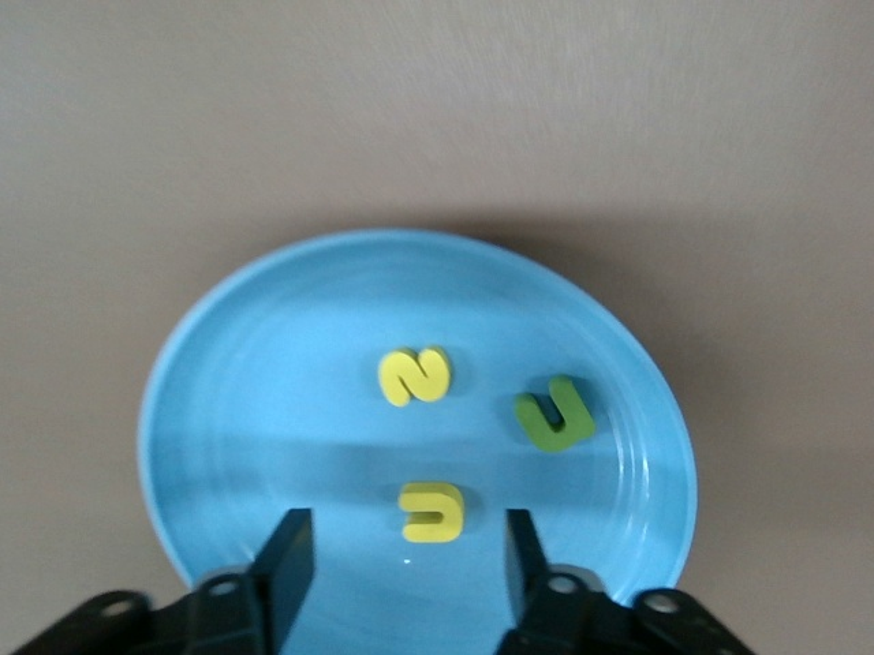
1. I need to know whether the blue plate seen at [206, 370] is less than 7 centimetres from the hand's fingertips. Reply YES or NO.
NO
